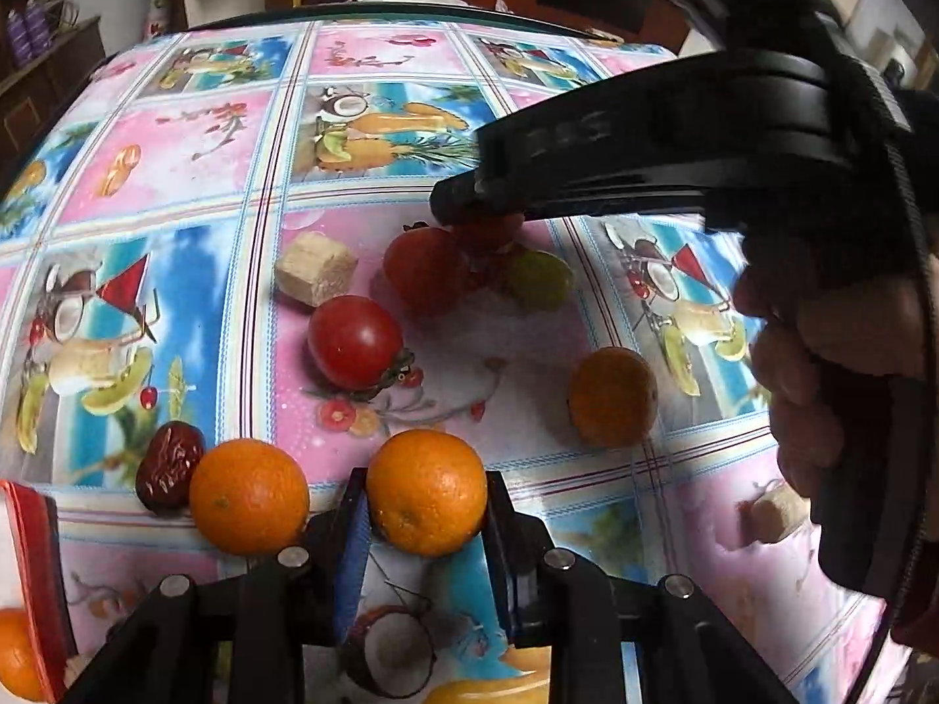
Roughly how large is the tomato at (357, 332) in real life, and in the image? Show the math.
Physical span ≈ 2.7 cm
Edge pixels: (326, 377), (378, 304)
Span in the image = √((378 - 326)² + (377 - 304)²) = 90 px
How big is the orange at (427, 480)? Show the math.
Physical span ≈ 3.4 cm
Edge pixels: (413, 553), (438, 431)
Span in the image = √((438 - 413)² + (553 - 431)²) = 125 px
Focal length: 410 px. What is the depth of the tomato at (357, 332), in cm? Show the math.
Distance from the camera = focal length × physical span / span in the image = 410 × 2.7 / 90 = 12.3 cm
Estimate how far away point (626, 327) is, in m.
0.161
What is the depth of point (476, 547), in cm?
11.9
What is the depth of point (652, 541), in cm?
12.4
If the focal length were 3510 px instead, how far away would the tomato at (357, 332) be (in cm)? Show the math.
Distance from the camera = focal length × physical span / span in the image = 3510 × 2.7 / 90 = 105.3 cm
